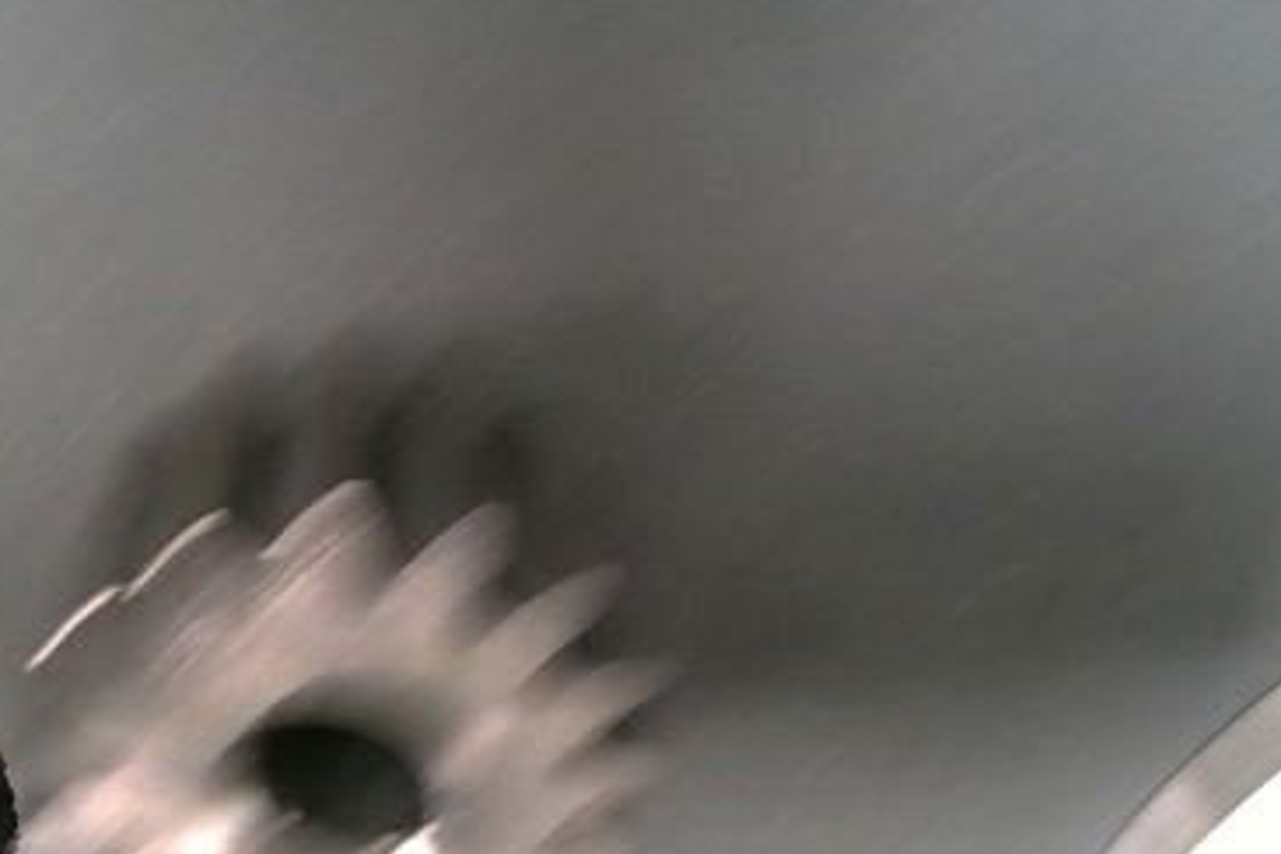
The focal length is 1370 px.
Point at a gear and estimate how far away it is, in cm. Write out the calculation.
Location: (313, 810)
Edges: (75, 711), (637, 788)
Apparent size = sqrt((637 - 75)^2 + (788 - 711)^2) = 567 px
True size ≈ 4.9 cm
Depth = focal length * true size / apparent size = 1370 * 4.9 / 567 = 11.8 cm
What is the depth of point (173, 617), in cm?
10.4
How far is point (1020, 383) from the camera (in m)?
0.11
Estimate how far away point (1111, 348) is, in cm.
10.5
